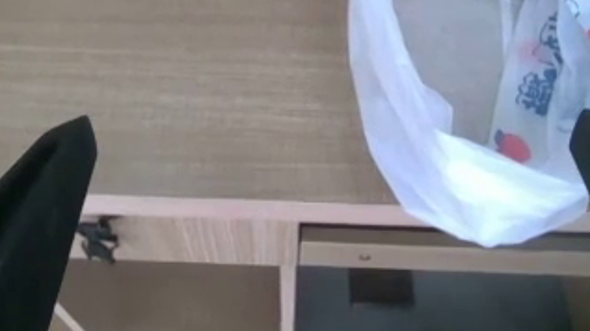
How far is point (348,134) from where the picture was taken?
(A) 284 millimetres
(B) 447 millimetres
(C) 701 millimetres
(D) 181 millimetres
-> B
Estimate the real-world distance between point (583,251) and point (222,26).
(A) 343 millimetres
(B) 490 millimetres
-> A
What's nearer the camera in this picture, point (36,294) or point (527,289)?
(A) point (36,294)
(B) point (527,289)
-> A
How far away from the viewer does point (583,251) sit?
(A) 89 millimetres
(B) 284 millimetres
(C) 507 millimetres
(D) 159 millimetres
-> C
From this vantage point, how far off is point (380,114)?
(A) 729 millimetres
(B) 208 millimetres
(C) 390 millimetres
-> C
